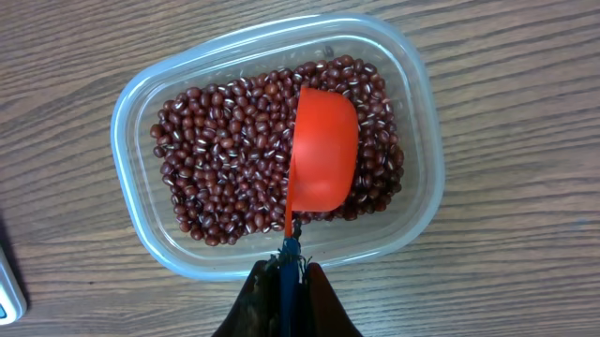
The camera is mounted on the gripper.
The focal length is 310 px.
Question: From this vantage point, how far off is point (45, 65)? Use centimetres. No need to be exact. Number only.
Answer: 23

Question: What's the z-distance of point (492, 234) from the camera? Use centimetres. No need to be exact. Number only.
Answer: 21

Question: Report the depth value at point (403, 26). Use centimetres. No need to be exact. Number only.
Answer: 19

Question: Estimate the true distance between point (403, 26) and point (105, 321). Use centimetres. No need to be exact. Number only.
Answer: 33

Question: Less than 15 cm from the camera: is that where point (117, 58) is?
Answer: No.

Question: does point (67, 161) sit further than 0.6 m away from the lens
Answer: No.

